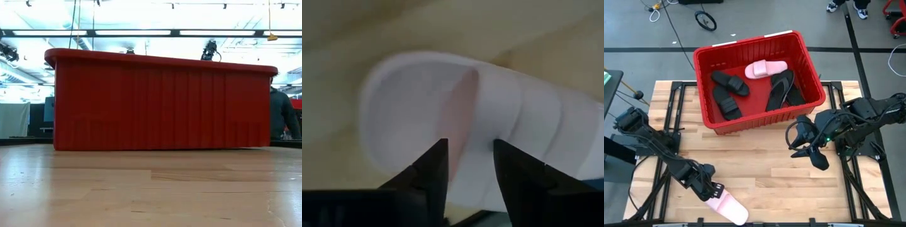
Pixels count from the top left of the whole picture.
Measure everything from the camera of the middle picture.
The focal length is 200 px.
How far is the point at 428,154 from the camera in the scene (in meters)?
0.084

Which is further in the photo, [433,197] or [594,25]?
[594,25]

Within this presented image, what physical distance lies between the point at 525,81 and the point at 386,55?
86 mm

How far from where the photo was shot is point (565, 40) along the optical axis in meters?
0.162

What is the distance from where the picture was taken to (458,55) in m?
0.137

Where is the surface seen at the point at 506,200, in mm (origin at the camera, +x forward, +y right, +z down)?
(88, 23, 38)

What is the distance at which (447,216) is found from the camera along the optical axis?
203 millimetres

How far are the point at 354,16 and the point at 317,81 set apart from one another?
4.3 cm

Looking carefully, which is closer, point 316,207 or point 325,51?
point 316,207

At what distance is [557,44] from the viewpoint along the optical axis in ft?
0.529

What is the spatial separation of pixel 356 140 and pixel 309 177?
42 mm

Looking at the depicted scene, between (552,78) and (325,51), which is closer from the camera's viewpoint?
(325,51)

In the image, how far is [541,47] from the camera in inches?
6.20

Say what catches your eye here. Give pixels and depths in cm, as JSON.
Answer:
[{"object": "strap", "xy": [546, 123], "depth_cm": 12.5}]

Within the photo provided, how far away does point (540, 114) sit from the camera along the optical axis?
0.400ft

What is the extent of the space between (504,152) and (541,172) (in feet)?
0.070

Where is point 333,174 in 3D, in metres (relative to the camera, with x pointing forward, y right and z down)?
(0.143, -0.085, 0.043)

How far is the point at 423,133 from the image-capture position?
142mm
